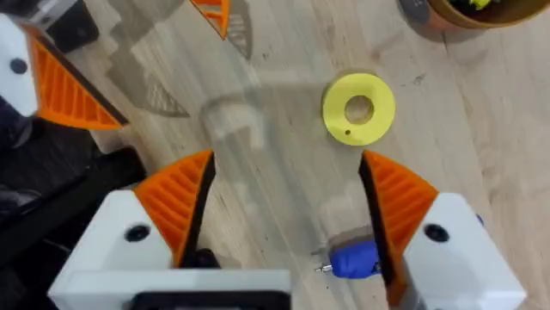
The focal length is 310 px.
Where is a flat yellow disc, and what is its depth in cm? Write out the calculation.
Pixel: (358, 108)
Opposite edges: (322, 109), (394, 109)
Size in the image = 394 - 322 = 72 px
Actual size: about 8.9 cm
Depth = focal length * actual size / size in the image = 310 * 8.9 / 72 = 38.3 cm
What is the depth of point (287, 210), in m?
0.427
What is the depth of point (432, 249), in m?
0.103
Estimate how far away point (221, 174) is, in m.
0.413
